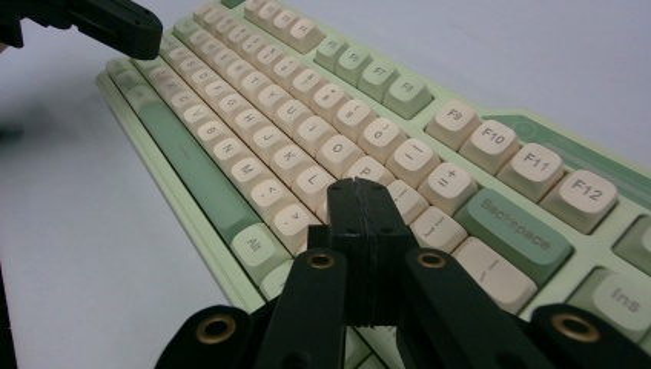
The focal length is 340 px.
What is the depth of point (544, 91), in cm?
19.7
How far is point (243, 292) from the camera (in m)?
0.131
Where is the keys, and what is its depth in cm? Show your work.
Position in the image: (307, 131)
Opposite edges: (302, 145), (325, 122)
Apparent size = √((325 − 302)² + (145 − 122)²) = 33 px
Real size ≈ 1.6 cm
Depth = focal length × real size ÷ apparent size = 340 × 1.6 ÷ 33 = 16.5 cm
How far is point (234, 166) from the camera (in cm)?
16.1
